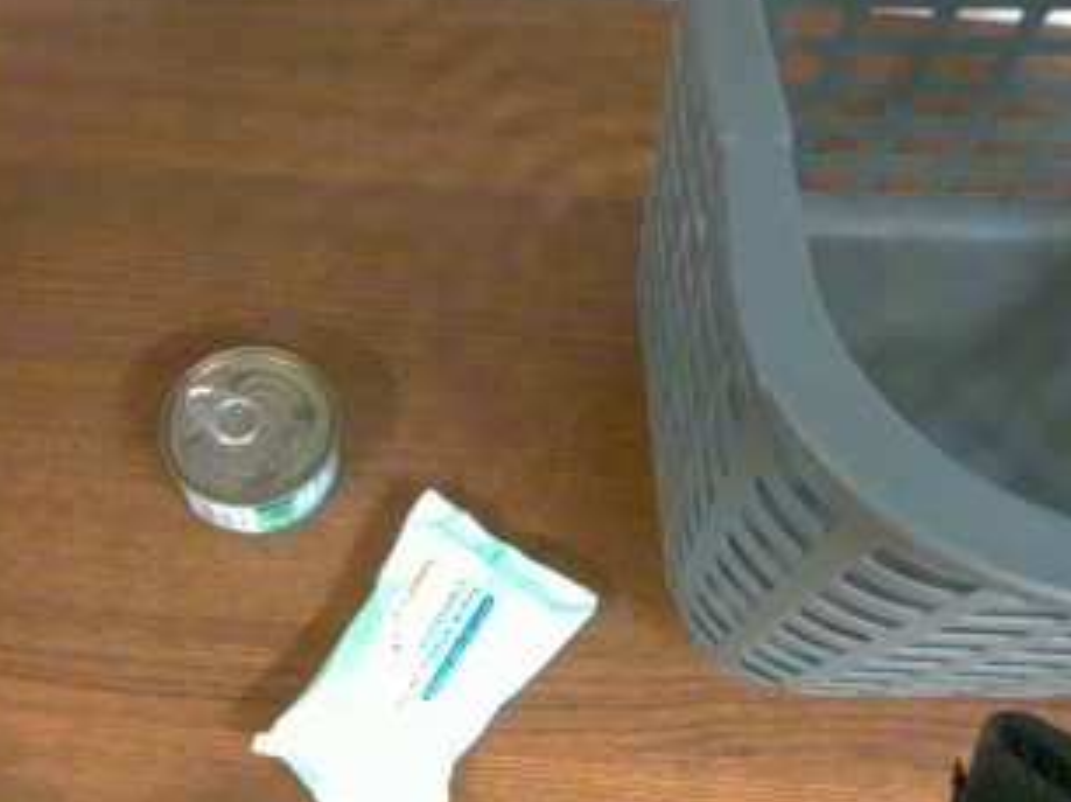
width (the small tin can near (x=250, y=418)) ... 74 millimetres
